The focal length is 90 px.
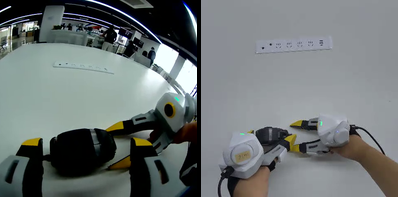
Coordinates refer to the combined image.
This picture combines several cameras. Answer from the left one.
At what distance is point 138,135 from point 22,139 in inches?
10.77

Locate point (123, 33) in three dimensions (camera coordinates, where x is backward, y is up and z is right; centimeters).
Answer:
(-260.0, 249.3, 104.9)

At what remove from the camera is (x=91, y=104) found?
9.07 inches

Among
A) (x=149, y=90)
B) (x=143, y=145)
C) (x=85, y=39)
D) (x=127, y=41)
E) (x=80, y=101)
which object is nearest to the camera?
(x=143, y=145)

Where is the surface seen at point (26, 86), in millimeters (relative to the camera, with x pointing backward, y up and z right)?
(-195, 38, -215)

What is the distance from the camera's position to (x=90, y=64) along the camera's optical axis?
1.420ft

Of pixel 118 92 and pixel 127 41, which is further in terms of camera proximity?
pixel 127 41

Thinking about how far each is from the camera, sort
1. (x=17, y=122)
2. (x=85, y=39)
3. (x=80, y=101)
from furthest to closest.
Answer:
(x=85, y=39) → (x=80, y=101) → (x=17, y=122)

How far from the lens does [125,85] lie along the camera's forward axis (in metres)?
0.39

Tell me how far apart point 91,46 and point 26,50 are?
9.246 ft

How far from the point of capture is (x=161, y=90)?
61.1 centimetres

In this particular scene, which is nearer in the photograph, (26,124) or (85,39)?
(26,124)

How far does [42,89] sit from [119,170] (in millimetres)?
274

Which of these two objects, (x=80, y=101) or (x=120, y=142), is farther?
(x=80, y=101)

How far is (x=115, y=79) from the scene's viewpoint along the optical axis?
15.36 inches

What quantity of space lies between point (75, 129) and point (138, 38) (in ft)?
13.58

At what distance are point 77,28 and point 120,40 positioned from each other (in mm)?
2882

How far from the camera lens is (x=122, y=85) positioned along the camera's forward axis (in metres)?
0.37

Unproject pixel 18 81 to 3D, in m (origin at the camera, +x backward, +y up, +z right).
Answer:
(-0.195, 0.062, -0.267)

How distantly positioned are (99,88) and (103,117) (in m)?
0.12

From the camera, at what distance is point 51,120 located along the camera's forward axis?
0.16 meters

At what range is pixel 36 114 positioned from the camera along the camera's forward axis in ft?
0.50
